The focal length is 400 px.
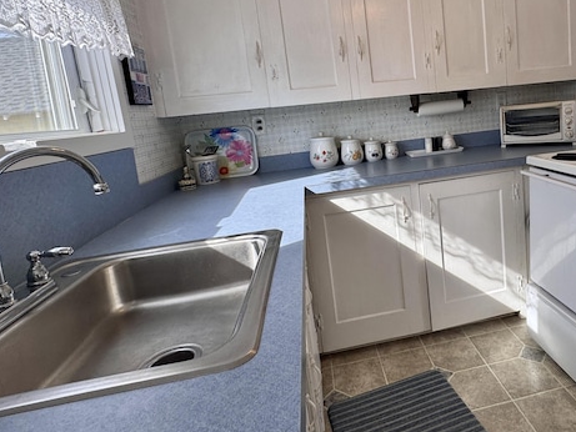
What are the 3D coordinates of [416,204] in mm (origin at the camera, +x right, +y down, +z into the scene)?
(615, -58, 1901)

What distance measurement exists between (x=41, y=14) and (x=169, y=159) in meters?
1.18

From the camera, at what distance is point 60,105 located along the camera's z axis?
146 cm

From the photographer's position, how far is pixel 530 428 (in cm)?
148

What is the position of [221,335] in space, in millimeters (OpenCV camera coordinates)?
(-154, 278, 948)

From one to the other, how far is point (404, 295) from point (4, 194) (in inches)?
66.3

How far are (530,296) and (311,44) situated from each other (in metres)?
1.61

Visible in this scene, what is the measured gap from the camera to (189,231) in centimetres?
128

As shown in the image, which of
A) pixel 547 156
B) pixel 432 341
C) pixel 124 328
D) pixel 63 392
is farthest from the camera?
pixel 432 341

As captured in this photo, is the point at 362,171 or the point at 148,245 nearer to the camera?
the point at 148,245

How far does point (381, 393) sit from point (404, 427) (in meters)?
0.20

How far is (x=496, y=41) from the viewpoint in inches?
83.0

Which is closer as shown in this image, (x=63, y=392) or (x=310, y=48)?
(x=63, y=392)

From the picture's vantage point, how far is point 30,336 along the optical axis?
0.80 metres

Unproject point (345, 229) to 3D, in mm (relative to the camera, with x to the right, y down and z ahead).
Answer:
(272, 60, 1891)

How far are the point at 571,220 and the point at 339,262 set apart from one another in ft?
3.14

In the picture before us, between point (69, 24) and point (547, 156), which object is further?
point (547, 156)

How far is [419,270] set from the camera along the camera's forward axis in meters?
1.97

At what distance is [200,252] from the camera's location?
113 cm

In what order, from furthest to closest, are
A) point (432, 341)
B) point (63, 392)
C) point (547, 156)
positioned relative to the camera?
1. point (432, 341)
2. point (547, 156)
3. point (63, 392)

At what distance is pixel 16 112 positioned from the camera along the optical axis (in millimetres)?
1219

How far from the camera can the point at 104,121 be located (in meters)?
1.65

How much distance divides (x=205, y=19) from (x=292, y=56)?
456 mm
